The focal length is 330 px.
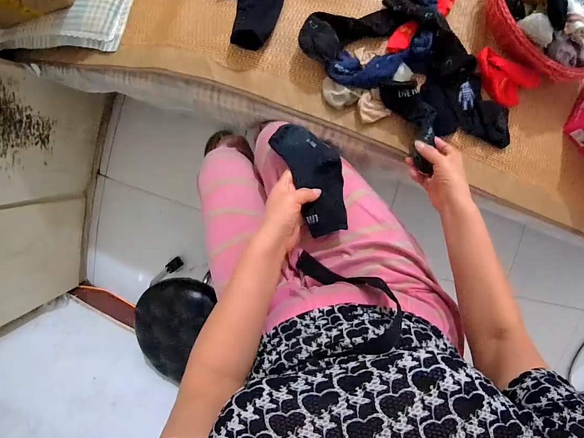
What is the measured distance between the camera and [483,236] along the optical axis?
381 millimetres

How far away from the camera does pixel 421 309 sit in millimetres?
421

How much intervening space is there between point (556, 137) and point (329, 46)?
478 millimetres

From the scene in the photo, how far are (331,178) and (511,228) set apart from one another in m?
0.833

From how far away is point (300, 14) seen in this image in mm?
503

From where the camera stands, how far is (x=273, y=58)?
51.5 centimetres

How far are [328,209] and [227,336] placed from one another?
22.0 cm

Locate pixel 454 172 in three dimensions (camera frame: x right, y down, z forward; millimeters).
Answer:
(226, -64, 417)

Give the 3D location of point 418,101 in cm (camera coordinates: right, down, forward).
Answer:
(20.1, -18.9, 47.9)

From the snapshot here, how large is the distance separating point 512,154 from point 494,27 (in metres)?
0.255

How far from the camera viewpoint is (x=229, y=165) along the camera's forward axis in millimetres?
564

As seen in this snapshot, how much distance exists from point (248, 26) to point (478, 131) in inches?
17.61

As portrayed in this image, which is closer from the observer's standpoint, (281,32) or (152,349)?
(281,32)

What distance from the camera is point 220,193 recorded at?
1.835 ft

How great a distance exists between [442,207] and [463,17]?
0.385 m

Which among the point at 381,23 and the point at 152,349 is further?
the point at 152,349

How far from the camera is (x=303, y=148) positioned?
48.1 cm

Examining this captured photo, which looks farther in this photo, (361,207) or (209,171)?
(209,171)

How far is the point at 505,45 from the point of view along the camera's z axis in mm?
467

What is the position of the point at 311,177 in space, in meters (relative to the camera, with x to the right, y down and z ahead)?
(0.027, -0.060, 0.473)

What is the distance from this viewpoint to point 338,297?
424 mm
